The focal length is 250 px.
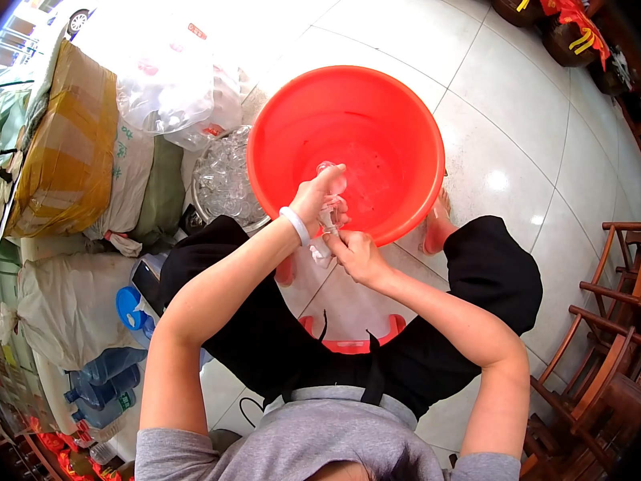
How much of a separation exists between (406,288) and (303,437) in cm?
22.1

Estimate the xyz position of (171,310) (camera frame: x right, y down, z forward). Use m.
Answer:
(-0.178, 0.084, 0.248)

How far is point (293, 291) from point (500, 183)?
2.548 feet

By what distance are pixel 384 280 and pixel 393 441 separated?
0.20m

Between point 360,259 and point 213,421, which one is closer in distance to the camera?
point 360,259

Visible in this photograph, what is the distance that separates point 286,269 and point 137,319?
16.61 inches

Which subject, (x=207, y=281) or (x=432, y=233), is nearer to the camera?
(x=207, y=281)

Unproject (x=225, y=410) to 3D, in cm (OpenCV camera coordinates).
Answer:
(-40.1, 73.6, 81.4)

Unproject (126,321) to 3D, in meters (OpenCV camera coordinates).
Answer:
(-0.474, 0.200, 0.438)

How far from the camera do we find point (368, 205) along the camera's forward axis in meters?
0.69

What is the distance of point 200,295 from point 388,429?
0.897ft

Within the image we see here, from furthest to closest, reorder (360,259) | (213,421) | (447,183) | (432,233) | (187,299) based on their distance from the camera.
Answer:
(213,421)
(447,183)
(432,233)
(360,259)
(187,299)

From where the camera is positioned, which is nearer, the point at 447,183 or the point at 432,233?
the point at 432,233

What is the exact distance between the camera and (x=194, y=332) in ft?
0.83

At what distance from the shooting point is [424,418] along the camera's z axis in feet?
2.27

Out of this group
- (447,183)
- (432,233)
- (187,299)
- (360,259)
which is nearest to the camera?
(187,299)

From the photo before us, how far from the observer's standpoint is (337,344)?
0.57m

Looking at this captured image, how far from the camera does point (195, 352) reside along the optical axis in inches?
10.06

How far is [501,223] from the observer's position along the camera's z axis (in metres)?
0.41

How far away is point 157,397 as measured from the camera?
171 mm

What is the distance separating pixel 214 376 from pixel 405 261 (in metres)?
0.86

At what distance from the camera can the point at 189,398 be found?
197 mm

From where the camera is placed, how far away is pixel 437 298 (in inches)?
11.08
